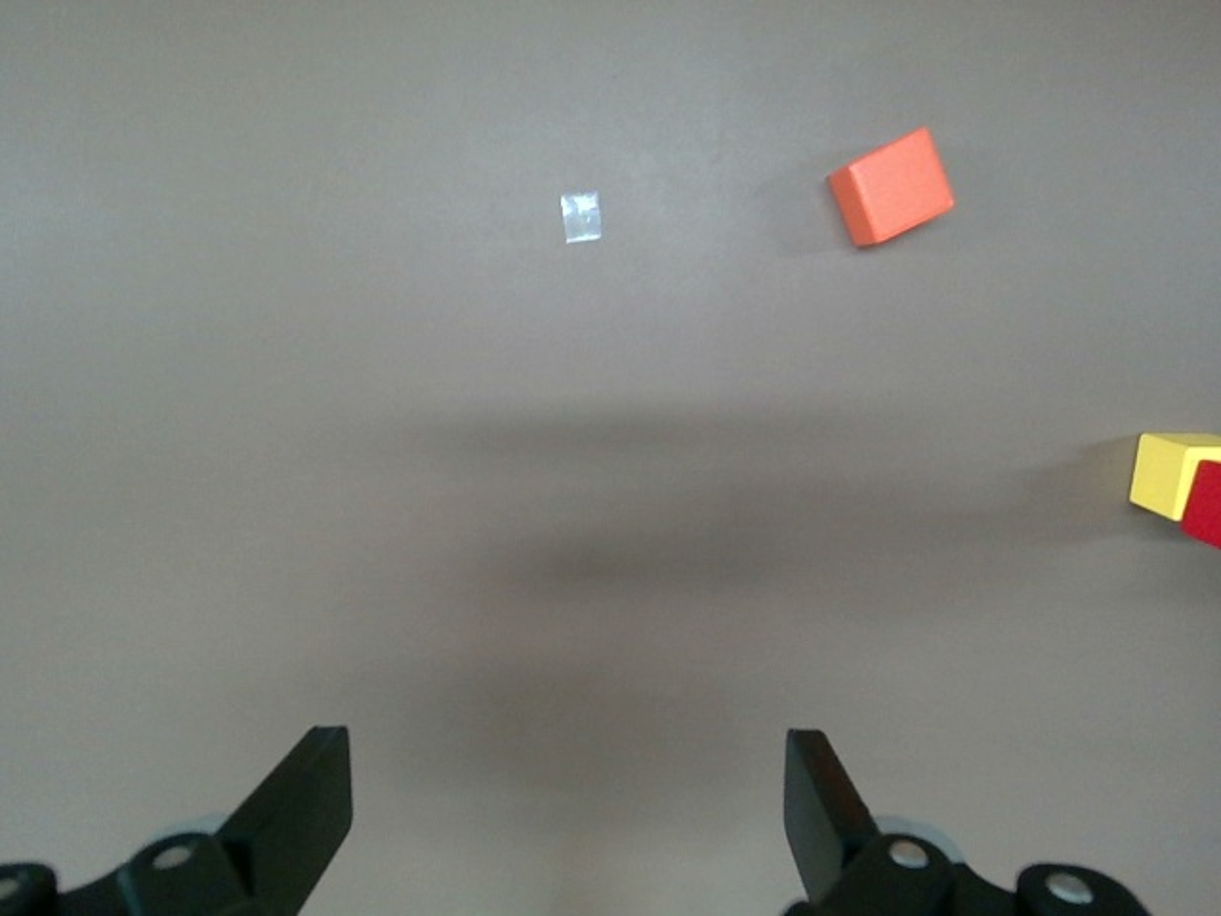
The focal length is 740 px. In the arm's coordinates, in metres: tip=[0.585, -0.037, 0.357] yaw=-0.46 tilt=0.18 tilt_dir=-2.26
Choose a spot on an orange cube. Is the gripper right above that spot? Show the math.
Orange cube: at (888, 191)
Where the gripper would land: (622, 421)
Error right in the image ≈ 0.158 m
Error up in the image ≈ 0.144 m
Image right, in the arm's axes = (cos(yaw), sin(yaw)) = (cos(-0.46), sin(-0.46)) = (0.896, -0.444)
Image up, in the arm's axes = (-sin(yaw), cos(yaw)) = (0.444, 0.896)
Move = error right × image right + error up × image up = 0.158 × (0.896, -0.444) + 0.144 × (0.444, 0.896) = (0.206, 0.059) m
New position = tip + move = (0.585, -0.037) + (0.206, 0.059) = (0.791, 0.022) m
Distance to move = √(0.206² + 0.059²) = 0.214 m
Lined up (within 0.02 m)? 0.214 ≥ 0.02, so no
